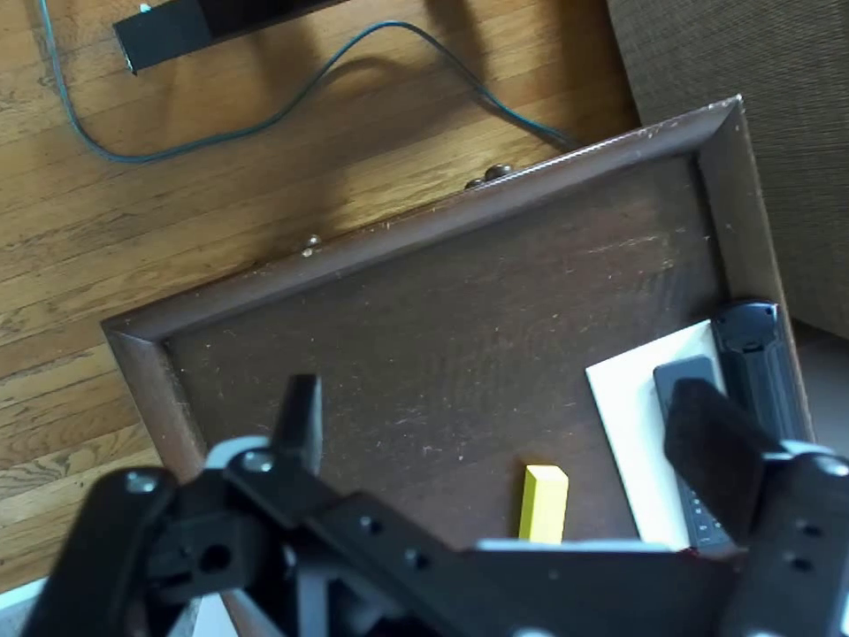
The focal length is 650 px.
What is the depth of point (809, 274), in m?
0.876
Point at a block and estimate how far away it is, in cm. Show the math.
Pixel: (544, 503)
Edge pixels: (521, 501), (567, 506)
Size in pixels = sqrt((567 - 521)^2 + (506 - 501)^2) = 46 px
Real size ≈ 3.6 cm
Distance = focal length * real size / size in pixels = 650 * 3.6 / 46 = 50.9 cm
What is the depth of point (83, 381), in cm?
116.8
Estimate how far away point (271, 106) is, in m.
1.109
